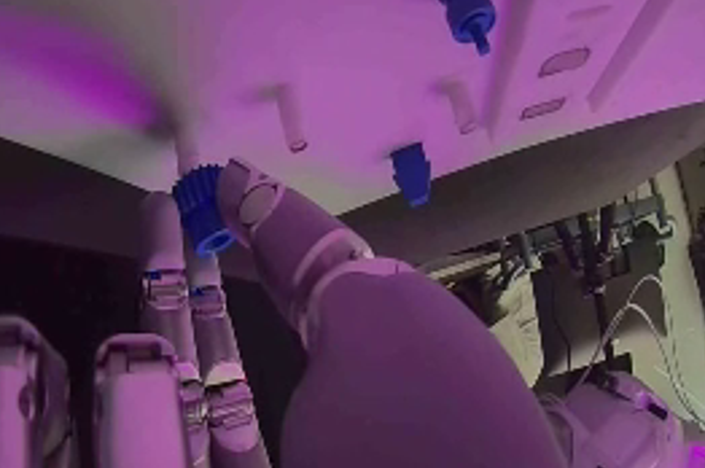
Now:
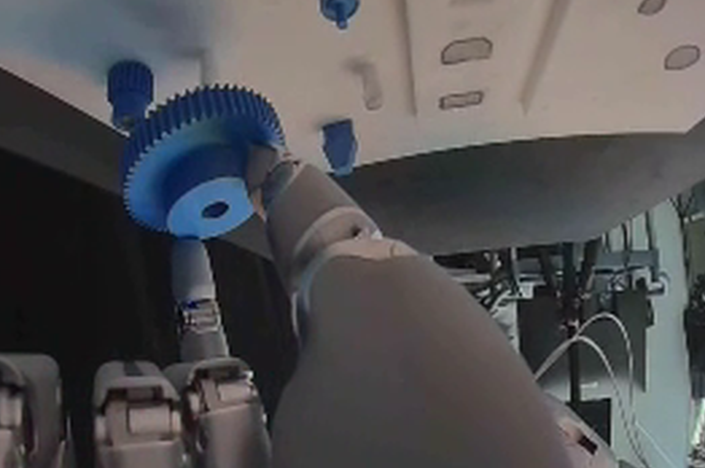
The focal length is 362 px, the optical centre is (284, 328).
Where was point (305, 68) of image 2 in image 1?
[392, 95]
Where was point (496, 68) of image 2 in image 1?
[584, 74]
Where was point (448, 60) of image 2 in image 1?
[545, 72]
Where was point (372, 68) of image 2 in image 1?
[462, 87]
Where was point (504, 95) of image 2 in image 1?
[580, 97]
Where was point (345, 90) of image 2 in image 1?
[431, 112]
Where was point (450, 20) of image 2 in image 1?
[562, 33]
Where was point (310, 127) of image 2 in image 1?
[380, 156]
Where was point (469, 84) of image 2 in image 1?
[555, 92]
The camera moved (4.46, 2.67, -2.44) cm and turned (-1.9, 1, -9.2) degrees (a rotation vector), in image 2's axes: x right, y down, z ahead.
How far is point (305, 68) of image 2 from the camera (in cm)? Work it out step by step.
In image 1: (392, 95)
Lens distortion: too large to triangulate
Depth ≈ 15.8 cm
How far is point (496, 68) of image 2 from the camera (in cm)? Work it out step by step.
In image 1: (584, 74)
Lens distortion: too large to triangulate
Depth ≈ 13.8 cm
